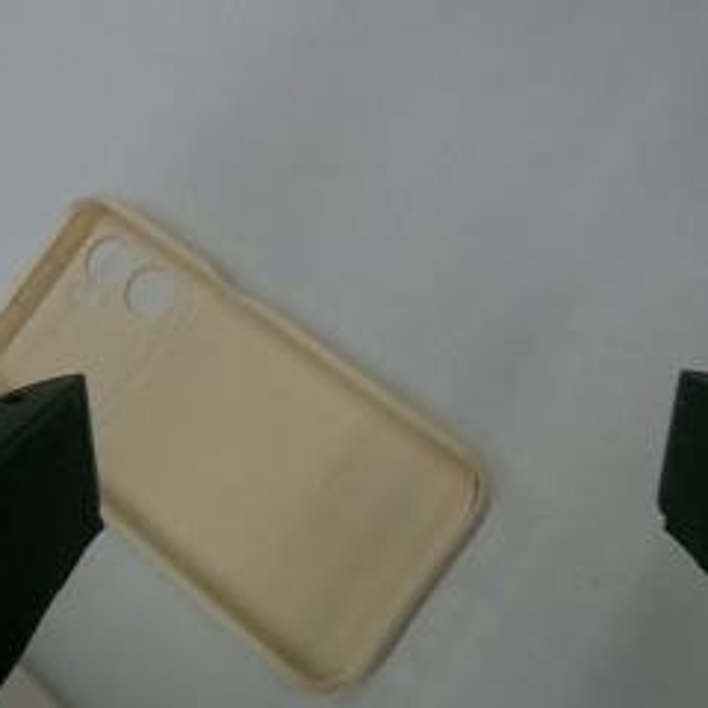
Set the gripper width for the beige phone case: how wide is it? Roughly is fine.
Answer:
Close to 85 mm.
